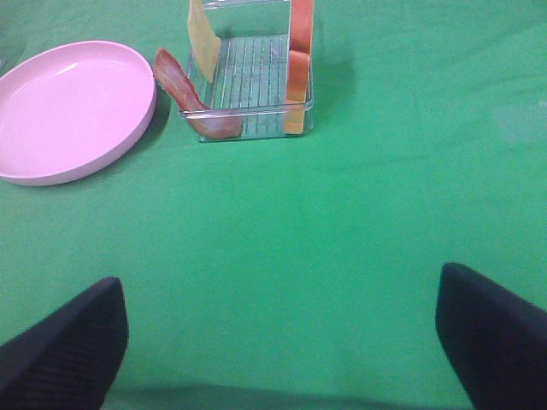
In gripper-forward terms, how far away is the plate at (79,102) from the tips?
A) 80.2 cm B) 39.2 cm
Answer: B
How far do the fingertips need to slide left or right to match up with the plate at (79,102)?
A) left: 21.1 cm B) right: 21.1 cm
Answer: A
